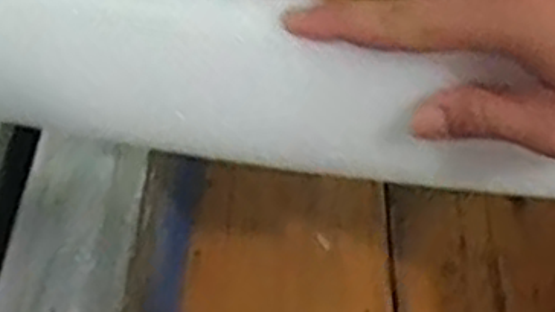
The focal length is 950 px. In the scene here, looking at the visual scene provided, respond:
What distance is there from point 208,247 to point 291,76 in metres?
0.365

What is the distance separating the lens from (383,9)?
35.8 centimetres

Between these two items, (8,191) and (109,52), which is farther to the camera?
(8,191)

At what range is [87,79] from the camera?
393 millimetres

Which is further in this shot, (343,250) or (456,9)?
(343,250)

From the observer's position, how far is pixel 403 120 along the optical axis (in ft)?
1.302

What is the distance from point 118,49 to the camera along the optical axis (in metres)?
0.385

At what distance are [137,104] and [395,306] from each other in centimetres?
37.0

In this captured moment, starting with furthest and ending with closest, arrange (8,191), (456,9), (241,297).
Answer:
1. (241,297)
2. (8,191)
3. (456,9)

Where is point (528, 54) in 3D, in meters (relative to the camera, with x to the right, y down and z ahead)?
(0.088, -0.036, 0.340)

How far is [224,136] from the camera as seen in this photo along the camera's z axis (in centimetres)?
41.1

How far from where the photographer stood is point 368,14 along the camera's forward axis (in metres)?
0.360

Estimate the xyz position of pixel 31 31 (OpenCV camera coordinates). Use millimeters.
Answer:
(-100, -51, 381)

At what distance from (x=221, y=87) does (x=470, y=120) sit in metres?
0.101

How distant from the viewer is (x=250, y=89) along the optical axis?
0.396 m

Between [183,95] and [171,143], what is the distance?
0.026m

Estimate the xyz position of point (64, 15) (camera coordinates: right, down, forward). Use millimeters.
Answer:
(-86, -57, 379)

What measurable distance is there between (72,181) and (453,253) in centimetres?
38.6

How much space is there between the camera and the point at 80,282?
41.0 cm

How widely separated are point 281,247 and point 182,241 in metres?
0.077

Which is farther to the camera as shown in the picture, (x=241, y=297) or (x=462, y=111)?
(x=241, y=297)

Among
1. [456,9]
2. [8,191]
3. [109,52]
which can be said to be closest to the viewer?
[456,9]

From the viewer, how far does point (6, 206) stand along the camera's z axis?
42.9 cm
